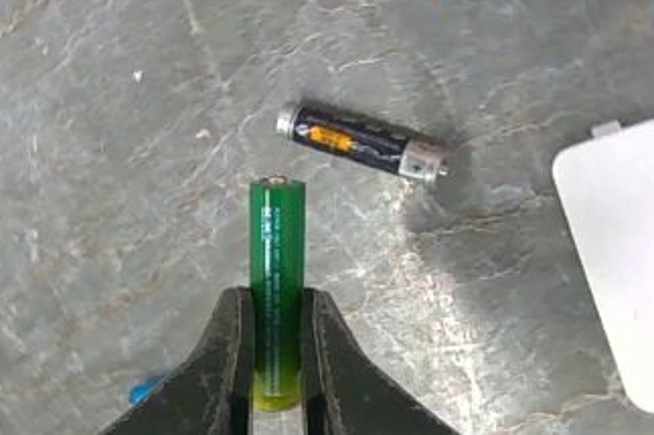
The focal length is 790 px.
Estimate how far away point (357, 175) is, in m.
0.199
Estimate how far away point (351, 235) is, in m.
0.202
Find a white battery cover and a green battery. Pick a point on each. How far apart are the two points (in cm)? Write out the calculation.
White battery cover: at (652, 262), depth ≈ 16.7 cm
Green battery: at (278, 280), depth ≈ 14.3 cm
Offset across the image ≈ 7.9 cm
Depth offset = 16.7 − 14.3 = 2.4 cm
Total distance = √(offset across the image² + depth offset²) = √(7.9² + 2.4²) = 8.3 cm
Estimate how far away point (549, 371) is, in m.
0.186
